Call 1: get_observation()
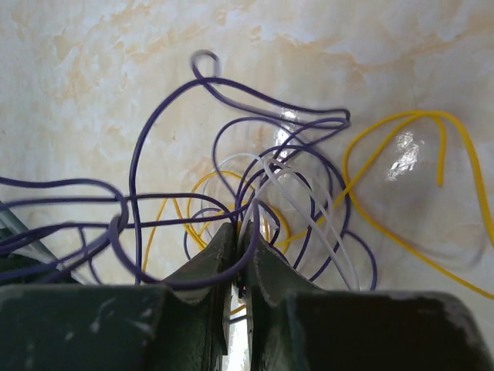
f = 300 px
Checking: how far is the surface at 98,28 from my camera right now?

262 millimetres

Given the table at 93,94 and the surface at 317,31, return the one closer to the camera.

the surface at 317,31

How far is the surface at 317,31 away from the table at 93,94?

220 millimetres

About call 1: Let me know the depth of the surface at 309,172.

157 millimetres

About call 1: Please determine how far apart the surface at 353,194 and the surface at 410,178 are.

26 millimetres

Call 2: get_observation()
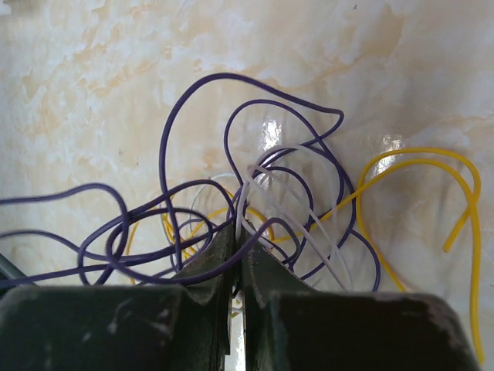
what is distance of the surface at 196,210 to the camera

198 millimetres

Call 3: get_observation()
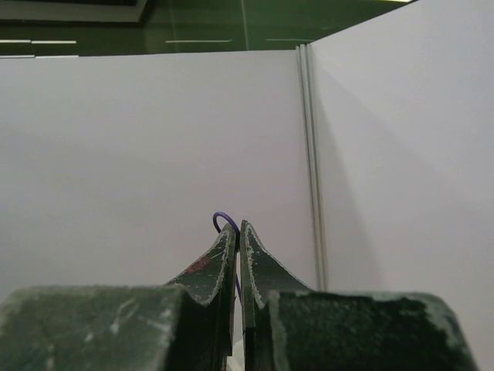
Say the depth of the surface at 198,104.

805 millimetres

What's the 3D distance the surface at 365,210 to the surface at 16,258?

884 millimetres

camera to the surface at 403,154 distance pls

709 millimetres

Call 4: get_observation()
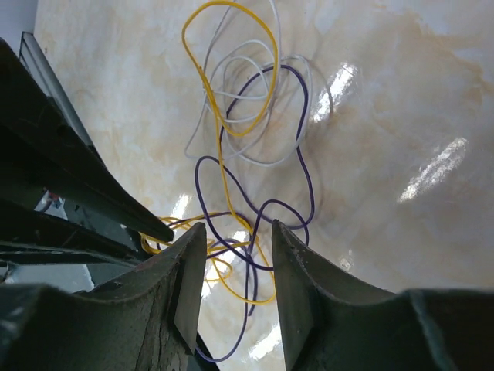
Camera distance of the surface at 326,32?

167 millimetres

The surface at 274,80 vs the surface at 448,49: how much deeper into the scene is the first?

55 millimetres

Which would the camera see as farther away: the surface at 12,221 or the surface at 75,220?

the surface at 75,220

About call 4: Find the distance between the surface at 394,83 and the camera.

145 millimetres

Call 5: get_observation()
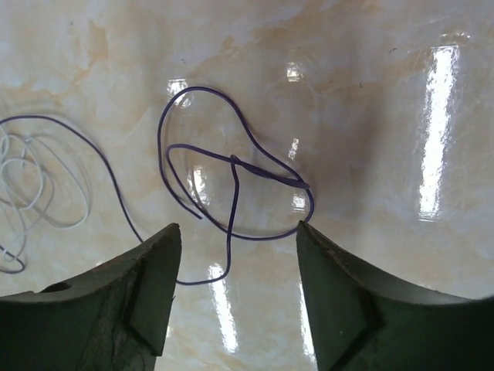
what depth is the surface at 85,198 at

217 millimetres

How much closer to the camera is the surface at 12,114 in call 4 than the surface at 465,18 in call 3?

425 millimetres

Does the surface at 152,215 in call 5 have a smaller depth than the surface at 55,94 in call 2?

yep

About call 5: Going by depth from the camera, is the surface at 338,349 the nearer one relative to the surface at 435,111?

yep

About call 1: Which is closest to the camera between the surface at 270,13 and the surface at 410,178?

the surface at 410,178

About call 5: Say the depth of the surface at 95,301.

61 millimetres

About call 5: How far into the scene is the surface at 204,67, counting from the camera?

151 millimetres

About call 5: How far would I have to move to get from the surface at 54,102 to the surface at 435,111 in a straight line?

214 millimetres

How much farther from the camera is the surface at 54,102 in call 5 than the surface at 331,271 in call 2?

38 millimetres

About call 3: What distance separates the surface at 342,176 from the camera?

902 millimetres

